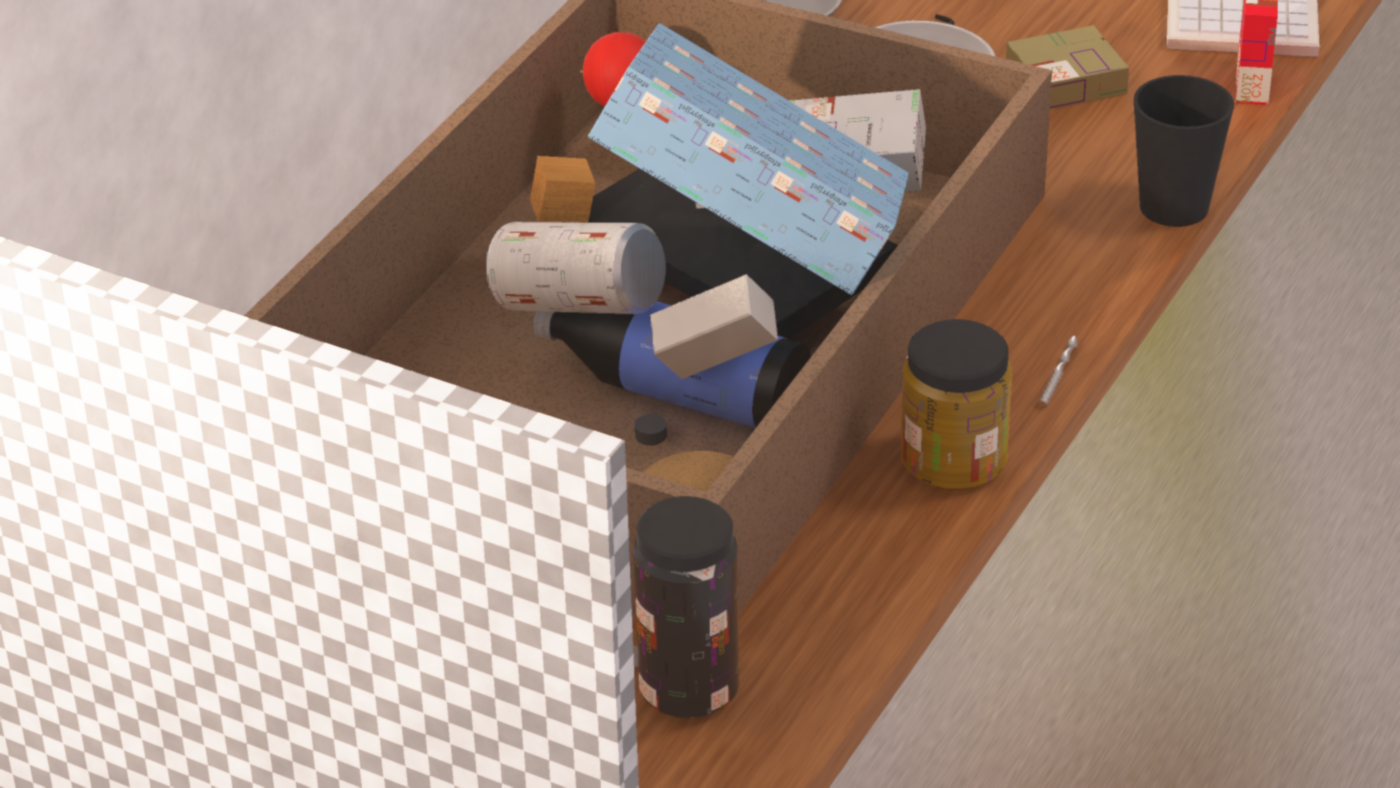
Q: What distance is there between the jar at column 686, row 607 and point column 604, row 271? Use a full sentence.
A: The estimated distance from point column 604, row 271 to the jar at column 686, row 607 is 1.1 ft.
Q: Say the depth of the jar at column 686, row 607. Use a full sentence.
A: The jar at column 686, row 607 lies at roughly 6.6 ft from the camera.
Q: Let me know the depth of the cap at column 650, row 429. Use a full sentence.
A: In this image, the depth of the cap at column 650, row 429 is roughly 7.5 ft.
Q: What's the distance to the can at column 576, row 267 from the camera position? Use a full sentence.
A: Relative to the camera, the can at column 576, row 267 sits at a depth of 7.5 ft.
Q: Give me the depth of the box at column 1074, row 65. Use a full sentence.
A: In camera coordinates, the box at column 1074, row 65 has a depth of 8.7 ft.
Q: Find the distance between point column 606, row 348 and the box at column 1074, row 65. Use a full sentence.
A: distance from point column 606, row 348 to the box at column 1074, row 65 is roughly 1.9 ft
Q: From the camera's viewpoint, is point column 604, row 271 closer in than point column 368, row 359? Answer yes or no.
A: no
